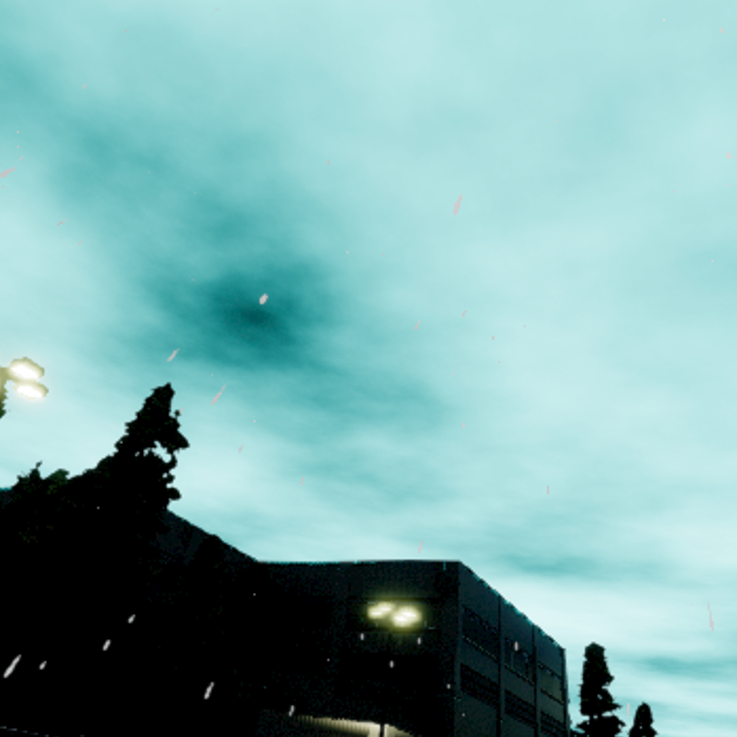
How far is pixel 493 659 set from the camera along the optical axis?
50.0 meters

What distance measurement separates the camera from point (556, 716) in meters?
60.4

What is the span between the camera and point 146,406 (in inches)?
1128

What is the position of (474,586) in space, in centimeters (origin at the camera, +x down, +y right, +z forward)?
(1428, 707, 4900)

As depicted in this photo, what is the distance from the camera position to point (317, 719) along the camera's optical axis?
3786 centimetres

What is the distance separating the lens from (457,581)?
46117 mm

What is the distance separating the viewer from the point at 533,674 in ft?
187

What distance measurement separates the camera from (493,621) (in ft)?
168

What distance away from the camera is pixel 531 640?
57794 mm

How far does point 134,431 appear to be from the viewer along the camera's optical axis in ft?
90.4
